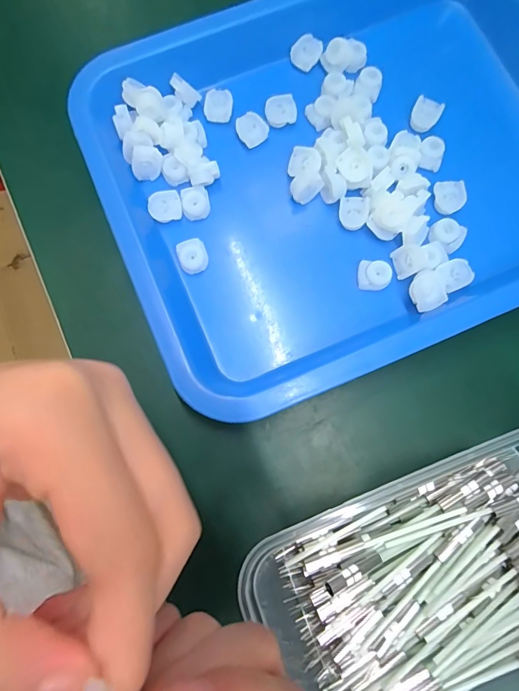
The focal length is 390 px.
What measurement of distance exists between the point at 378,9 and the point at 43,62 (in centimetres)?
22.0

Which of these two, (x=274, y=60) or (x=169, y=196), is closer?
(x=169, y=196)

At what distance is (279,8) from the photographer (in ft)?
0.76

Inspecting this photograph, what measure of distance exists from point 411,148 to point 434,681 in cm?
26.6

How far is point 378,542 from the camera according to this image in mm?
181

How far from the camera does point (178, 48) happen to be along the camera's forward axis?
230 millimetres

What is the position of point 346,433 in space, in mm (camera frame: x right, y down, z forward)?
(47, 47, 212)

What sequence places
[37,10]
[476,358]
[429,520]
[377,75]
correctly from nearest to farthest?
[429,520], [476,358], [377,75], [37,10]

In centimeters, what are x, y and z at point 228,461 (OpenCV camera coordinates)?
(-1.7, 6.2, 21.0)

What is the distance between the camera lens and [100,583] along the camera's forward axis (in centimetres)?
8.3

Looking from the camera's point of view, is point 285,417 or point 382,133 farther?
point 382,133

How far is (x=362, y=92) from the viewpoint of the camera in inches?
9.55

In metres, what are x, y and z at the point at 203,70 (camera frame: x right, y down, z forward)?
(-0.035, -0.171, 0.243)

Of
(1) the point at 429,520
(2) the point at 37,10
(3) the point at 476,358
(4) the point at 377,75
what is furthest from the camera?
(2) the point at 37,10

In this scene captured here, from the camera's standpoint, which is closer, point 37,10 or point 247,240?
point 247,240

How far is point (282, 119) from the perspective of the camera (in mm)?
240

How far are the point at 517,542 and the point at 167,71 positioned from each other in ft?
1.04

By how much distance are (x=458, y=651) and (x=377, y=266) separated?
7.33 inches

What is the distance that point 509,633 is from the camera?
0.579 ft

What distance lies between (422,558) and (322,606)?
51 millimetres

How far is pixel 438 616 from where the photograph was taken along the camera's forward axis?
179 millimetres

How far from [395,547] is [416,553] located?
0.45 inches

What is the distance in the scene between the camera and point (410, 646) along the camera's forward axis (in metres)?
0.17
